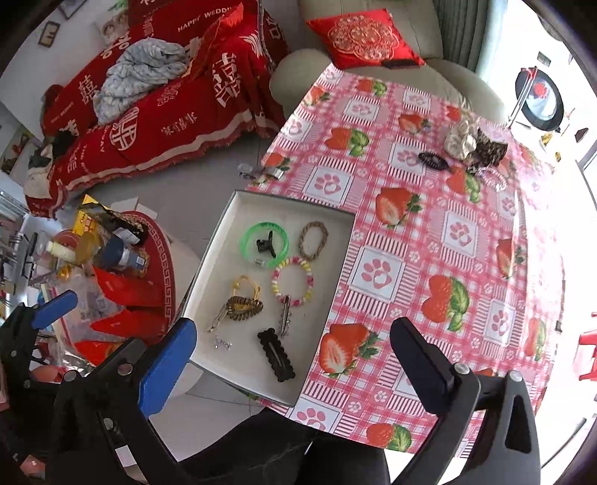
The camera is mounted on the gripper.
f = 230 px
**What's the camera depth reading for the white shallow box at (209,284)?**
366 millimeters.

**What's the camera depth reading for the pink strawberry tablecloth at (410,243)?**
333 millimeters.

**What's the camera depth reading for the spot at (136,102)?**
914 millimeters.

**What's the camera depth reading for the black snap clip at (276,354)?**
309 millimeters.

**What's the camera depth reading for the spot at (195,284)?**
341 millimeters.

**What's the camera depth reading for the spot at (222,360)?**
320 millimeters.

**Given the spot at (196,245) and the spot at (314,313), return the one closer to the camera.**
The spot at (314,313).

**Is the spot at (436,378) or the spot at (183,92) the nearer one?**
The spot at (436,378).

